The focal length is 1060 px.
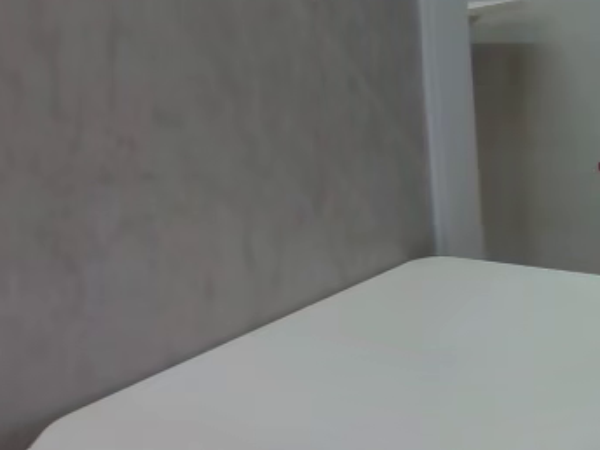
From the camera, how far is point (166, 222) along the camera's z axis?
2.168 ft

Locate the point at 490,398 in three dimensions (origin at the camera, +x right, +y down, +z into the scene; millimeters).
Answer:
(100, 92, 580)

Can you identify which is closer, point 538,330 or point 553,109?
point 538,330

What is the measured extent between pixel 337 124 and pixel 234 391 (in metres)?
0.243

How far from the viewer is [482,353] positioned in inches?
25.41

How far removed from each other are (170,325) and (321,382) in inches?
4.32

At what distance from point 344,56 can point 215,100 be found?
5.42 inches

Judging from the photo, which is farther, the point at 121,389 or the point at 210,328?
the point at 210,328

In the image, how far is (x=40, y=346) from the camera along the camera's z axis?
1.955ft

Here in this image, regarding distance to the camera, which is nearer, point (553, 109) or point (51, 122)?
point (51, 122)

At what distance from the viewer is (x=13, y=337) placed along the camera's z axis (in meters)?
0.580

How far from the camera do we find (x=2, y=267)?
57.0cm

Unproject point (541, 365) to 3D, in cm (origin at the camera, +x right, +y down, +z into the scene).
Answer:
(13.4, 7.8, 61.7)

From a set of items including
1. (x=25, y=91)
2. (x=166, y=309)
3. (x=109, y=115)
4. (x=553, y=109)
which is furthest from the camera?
(x=553, y=109)

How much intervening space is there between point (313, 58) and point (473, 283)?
0.197 meters

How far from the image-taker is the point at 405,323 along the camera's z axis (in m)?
0.710

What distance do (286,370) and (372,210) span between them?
21.5 cm

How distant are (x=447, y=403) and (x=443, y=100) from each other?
14.21 inches

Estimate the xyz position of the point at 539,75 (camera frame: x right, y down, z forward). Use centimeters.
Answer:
(46.7, -29.4, 215.6)

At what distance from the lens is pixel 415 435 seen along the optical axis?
54.6 centimetres

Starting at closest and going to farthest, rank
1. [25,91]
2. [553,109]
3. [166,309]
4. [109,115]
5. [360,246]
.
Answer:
[25,91] → [109,115] → [166,309] → [360,246] → [553,109]

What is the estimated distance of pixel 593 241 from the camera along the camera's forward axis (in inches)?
85.87

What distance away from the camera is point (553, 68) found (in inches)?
83.99
